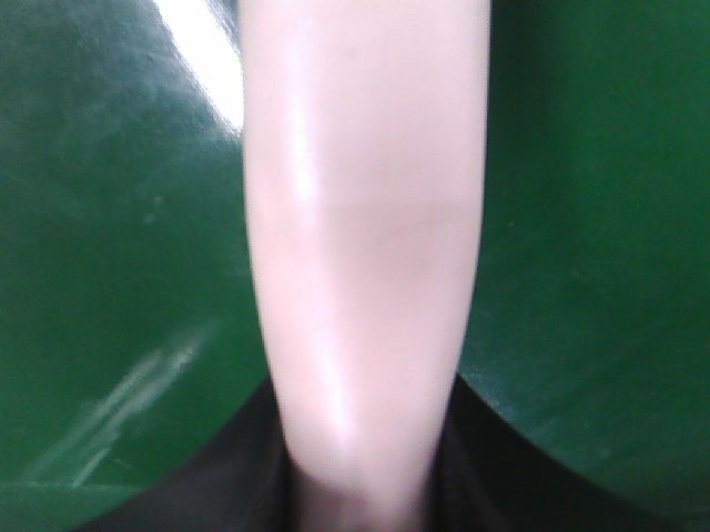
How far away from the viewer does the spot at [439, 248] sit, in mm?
85 mm
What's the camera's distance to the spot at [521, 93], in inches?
6.3 in
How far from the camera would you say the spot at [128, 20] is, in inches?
6.3 in
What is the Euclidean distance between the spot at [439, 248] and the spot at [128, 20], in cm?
12.7 cm
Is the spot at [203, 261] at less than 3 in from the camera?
no
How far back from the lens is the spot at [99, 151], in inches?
6.8 in
